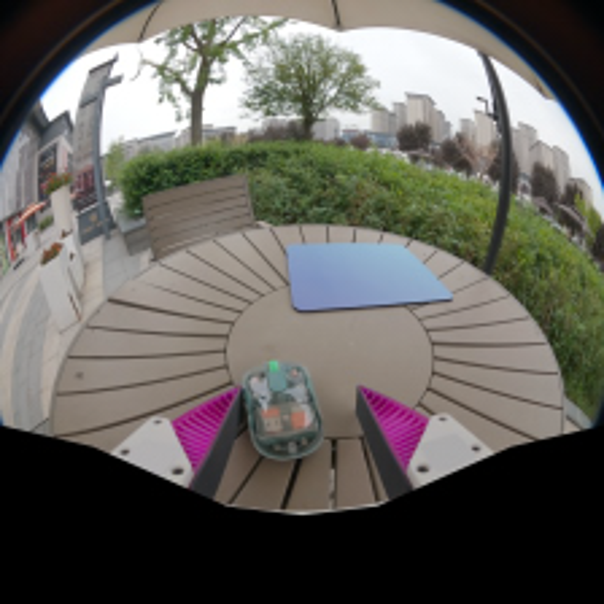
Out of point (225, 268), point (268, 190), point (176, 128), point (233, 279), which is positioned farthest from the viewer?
point (176, 128)

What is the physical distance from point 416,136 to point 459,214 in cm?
484.6

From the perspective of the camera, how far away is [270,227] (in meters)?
0.575

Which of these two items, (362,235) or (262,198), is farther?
(262,198)

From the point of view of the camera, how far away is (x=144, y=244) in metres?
2.426

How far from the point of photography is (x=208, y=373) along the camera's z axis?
0.729 ft

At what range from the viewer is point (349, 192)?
188.3 cm

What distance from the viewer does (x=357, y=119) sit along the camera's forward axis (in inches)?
185.70

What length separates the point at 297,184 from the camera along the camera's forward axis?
2349mm

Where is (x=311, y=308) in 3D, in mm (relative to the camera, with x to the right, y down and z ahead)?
(12, 10, 303)

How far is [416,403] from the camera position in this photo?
191 mm

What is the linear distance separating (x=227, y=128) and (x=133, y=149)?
230.7 centimetres

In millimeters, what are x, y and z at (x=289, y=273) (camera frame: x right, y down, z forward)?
(-20, -44, 376)

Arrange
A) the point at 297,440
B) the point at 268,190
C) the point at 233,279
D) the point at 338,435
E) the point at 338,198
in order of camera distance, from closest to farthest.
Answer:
the point at 297,440
the point at 338,435
the point at 233,279
the point at 338,198
the point at 268,190

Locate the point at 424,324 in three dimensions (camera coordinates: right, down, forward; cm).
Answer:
(16.0, 3.1, 27.9)

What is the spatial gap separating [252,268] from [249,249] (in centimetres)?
8.6

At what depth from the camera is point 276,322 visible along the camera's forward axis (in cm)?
28.7

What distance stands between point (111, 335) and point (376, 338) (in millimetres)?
360

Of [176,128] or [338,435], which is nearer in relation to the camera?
[338,435]

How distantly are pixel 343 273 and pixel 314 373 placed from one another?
19.8 centimetres

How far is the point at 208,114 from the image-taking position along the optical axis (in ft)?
12.148

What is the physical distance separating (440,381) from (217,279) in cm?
35.2

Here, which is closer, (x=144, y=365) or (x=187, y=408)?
(x=187, y=408)
